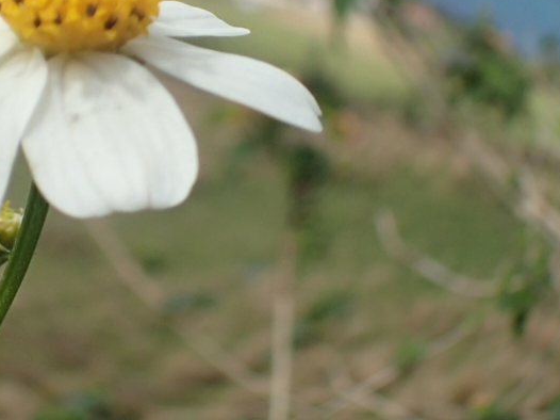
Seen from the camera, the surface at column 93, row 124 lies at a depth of 7cm.
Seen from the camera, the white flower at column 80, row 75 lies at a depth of 8cm.
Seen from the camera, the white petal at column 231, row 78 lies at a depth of 8cm.
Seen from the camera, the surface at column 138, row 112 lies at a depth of 8cm.
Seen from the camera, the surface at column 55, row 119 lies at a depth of 7cm.
